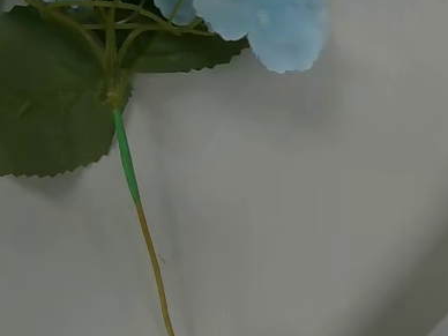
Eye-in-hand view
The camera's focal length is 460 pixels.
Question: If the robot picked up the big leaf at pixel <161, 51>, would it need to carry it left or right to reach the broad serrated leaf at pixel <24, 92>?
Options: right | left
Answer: left

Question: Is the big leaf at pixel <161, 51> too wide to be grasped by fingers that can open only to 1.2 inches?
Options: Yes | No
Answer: No

